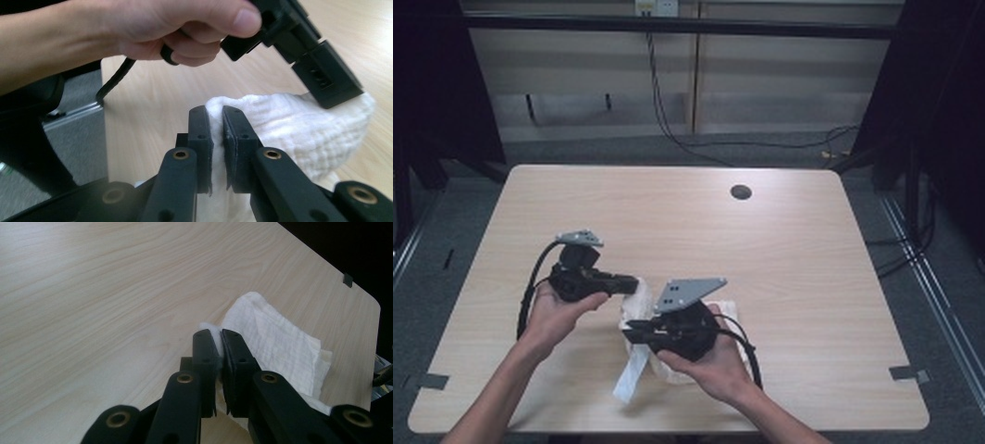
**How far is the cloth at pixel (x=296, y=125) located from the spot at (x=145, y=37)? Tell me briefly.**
Straight line: 12 cm.

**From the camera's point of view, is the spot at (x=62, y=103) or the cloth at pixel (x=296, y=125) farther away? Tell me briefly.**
The more distant is the spot at (x=62, y=103).

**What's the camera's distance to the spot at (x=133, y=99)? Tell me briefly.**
30 cm.

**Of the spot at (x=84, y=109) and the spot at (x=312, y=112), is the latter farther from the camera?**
No.

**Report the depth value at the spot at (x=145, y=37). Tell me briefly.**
It's about 16 cm away.

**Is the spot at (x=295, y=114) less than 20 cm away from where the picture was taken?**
Yes.

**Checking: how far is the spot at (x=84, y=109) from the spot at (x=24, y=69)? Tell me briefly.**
121 cm

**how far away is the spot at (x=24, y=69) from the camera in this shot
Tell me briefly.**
About 19 cm from the camera.

